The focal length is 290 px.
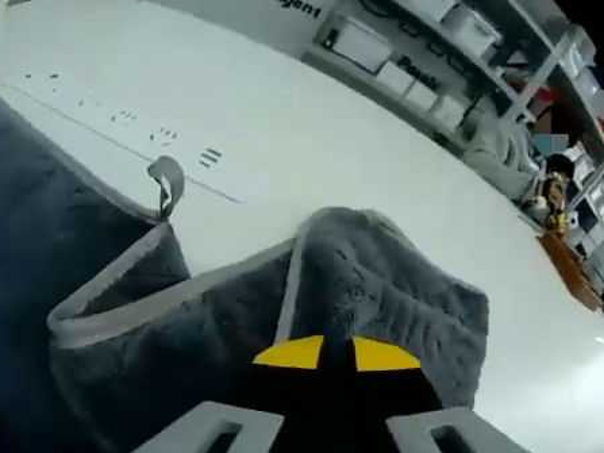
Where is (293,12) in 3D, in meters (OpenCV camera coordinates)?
(-0.108, -1.701, 1.833)

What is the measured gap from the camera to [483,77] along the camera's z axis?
196.0 centimetres

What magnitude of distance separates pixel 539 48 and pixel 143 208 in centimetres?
264.7

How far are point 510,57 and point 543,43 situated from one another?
1.936 ft

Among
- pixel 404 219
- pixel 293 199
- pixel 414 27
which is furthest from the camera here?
pixel 414 27

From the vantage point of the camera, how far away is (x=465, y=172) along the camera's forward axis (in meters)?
0.69

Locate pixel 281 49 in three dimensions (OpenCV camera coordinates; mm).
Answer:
(-199, -1458, 2049)

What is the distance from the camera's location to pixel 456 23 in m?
1.31

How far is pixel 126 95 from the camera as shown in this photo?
21.2cm

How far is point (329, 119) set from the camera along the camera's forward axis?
0.41m

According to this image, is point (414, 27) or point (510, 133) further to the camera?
point (414, 27)

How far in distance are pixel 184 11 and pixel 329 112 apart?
93.29 inches

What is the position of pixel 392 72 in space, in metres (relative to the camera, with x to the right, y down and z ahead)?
(0.614, -1.070, 1.713)

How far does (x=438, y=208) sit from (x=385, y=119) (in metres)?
0.32

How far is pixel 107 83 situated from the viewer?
21.1cm

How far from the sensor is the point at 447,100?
1855 mm

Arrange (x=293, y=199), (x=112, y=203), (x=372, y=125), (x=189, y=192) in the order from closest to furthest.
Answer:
(x=112, y=203) < (x=189, y=192) < (x=293, y=199) < (x=372, y=125)

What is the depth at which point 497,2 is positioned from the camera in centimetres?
120.0

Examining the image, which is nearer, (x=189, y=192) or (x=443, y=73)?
(x=189, y=192)

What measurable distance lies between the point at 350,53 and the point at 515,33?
1.52 meters

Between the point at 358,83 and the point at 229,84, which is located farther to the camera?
the point at 358,83

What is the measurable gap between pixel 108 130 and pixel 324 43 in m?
1.95

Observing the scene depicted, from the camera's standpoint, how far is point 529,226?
30.02 inches
